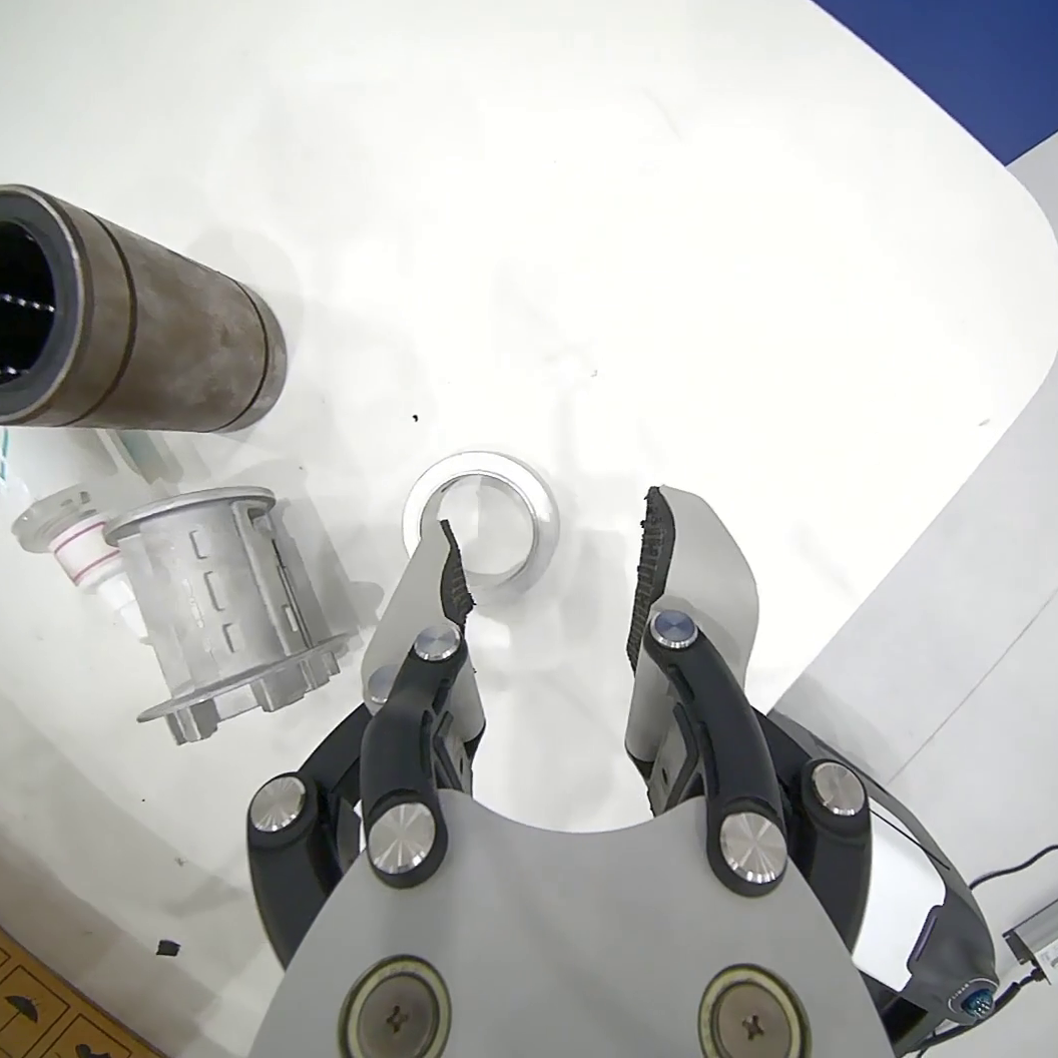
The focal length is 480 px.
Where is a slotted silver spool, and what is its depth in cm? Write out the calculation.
Pixel: (222, 612)
Endpoints: (170, 498), (252, 709)
Apparent span = √((252 − 170)² + (709 − 498)²) = 226 px
True span ≈ 6.1 cm
Depth = focal length × true span ÷ apparent span = 480 × 6.1 ÷ 226 = 13.0 cm
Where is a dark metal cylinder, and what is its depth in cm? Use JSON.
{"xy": [132, 322], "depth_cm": 10.3}
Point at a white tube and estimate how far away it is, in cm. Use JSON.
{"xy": [76, 542], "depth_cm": 13.7}
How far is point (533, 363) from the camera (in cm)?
15.6
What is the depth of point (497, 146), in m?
0.147
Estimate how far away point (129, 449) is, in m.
0.164
